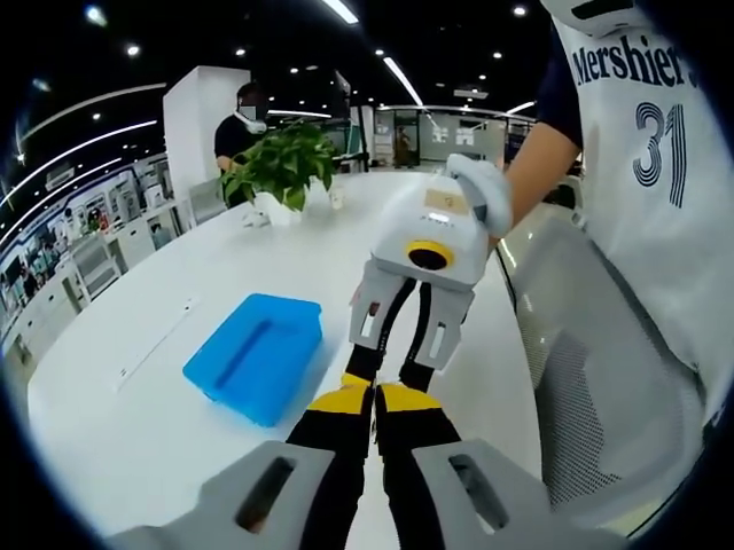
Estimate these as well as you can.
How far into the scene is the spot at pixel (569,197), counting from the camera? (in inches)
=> 140.4 inches
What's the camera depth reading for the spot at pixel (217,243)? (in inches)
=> 26.9 inches
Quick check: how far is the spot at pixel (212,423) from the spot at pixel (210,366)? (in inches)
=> 3.0 inches
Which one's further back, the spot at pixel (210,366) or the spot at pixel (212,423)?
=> The spot at pixel (210,366)
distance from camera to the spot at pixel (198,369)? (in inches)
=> 8.8 inches
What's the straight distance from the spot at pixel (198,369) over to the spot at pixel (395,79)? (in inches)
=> 230.6 inches
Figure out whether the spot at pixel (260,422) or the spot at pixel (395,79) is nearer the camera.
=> The spot at pixel (260,422)
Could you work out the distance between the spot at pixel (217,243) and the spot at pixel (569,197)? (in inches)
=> 221.3 inches
